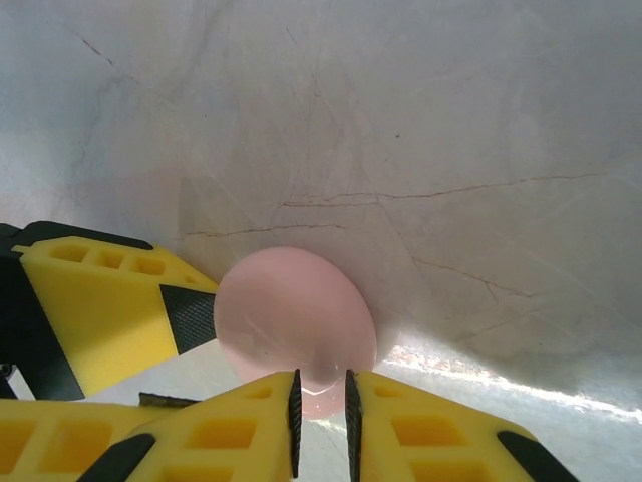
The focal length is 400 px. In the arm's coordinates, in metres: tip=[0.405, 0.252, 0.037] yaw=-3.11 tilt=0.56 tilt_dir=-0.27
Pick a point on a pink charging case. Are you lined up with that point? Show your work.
Pink charging case: pixel (296, 322)
Going straight down, the gripper lands at: (336, 376)
Error right in the picture ≈ -0.012 m
Error up in the picture ≈ 0.012 m
Picture right, in the arm's axes = (cos(yaw), sin(yaw)) = (cos(-3.11), sin(-3.11)) = (-1.000, -0.032)
Picture up, in the arm's axes = (-sin(yaw), cos(yaw)) = (0.032, -1.000)
Move = error right × picture right + error up × picture up = -0.012 × (-1.000, -0.032) + 0.012 × (0.032, -1.000) = (0.012, -0.012) m
Target = tip + move = (0.405, 0.252) + (0.012, -0.012) = (0.417, 0.240) m
Distance to move = √(0.012² + (-0.012)²) = 0.017 m
Lined up (within 0.02 m)? 0.017 < 0.02, so yes
